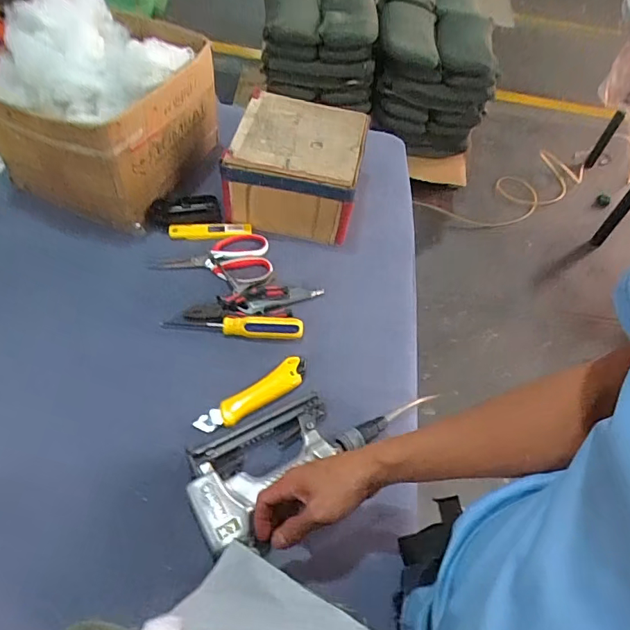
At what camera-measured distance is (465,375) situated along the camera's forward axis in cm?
155.2

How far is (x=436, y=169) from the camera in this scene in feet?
6.58

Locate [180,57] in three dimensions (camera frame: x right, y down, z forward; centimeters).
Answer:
(-20.7, -39.7, 71.9)

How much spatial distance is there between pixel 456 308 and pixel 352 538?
4.262ft

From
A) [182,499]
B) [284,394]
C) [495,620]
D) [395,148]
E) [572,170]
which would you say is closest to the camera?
[495,620]

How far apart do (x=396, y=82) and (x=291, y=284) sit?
1.46m

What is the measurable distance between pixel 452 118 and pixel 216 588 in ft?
6.08

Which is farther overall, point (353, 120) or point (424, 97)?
point (424, 97)

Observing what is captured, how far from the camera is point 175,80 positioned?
0.72m

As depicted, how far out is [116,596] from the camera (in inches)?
18.86

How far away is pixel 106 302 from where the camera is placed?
682 millimetres

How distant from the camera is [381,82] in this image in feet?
6.06

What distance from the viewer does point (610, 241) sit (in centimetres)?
194.1

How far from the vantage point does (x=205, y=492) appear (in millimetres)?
510

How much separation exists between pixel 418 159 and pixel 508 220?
0.47 meters

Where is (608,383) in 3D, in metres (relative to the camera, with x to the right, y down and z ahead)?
(0.236, 0.055, 0.373)

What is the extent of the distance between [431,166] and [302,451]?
1.73 m

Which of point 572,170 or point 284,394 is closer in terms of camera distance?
point 284,394

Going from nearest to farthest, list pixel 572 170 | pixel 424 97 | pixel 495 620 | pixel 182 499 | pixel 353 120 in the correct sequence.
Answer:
pixel 495 620, pixel 182 499, pixel 353 120, pixel 424 97, pixel 572 170

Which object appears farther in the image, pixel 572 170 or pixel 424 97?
pixel 572 170

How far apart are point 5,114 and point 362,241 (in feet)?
1.89

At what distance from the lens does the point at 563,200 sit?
2.11 metres

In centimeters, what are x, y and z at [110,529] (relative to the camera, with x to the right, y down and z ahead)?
(-22.6, 23.7, 51.4)
